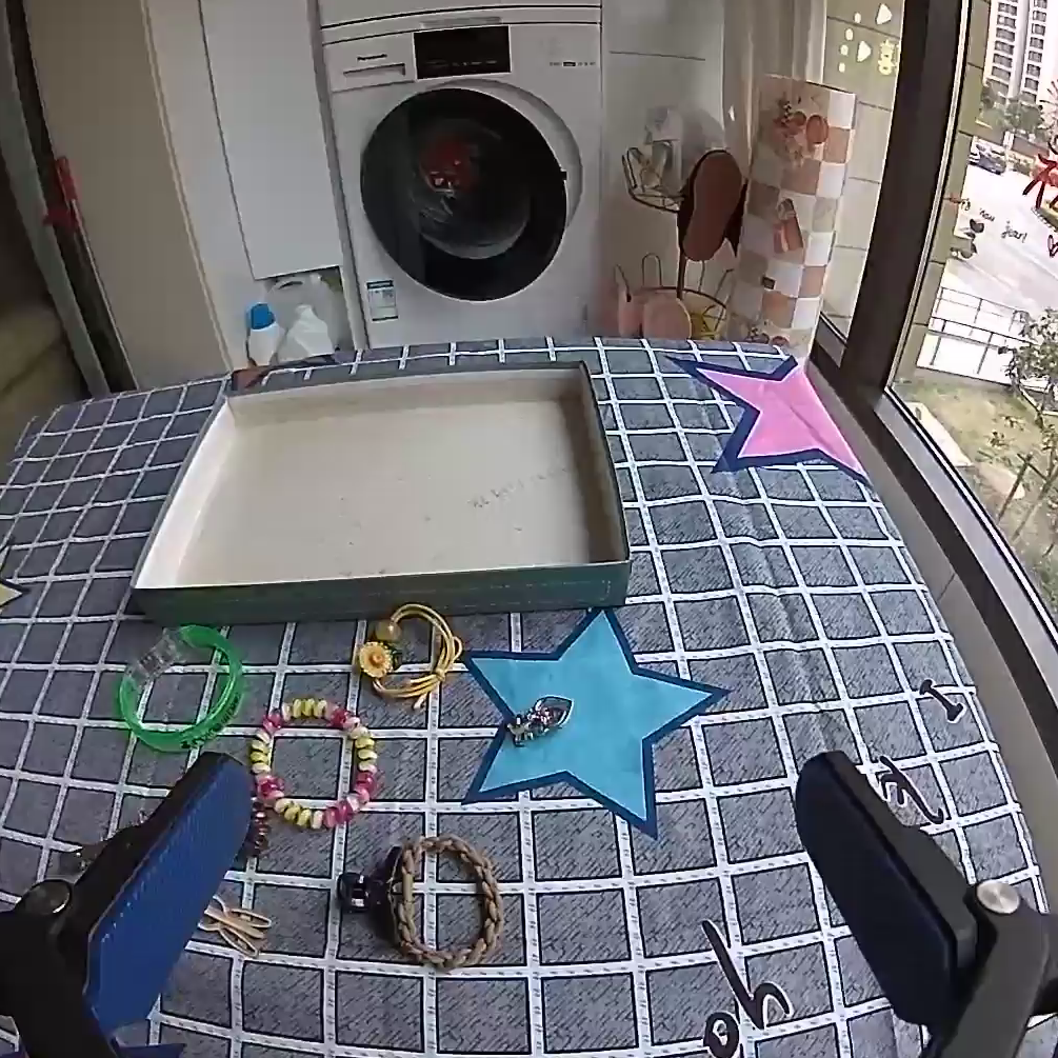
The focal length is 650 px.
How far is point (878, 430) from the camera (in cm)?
110.9
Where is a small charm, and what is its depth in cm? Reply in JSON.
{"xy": [551, 713], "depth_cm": 31.2}
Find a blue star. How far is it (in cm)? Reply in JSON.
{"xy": [621, 703], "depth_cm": 31.7}
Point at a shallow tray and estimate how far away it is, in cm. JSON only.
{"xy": [452, 490], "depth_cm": 42.0}
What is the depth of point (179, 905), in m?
0.076
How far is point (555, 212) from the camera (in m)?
1.120
